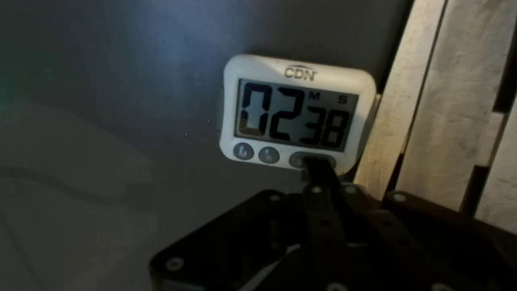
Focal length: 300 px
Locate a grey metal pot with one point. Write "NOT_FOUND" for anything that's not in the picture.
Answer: NOT_FOUND
Give the pixel coordinates of the wide oval button. Write "NOT_FOUND" for anything that's not in the picture.
Answer: column 297, row 159
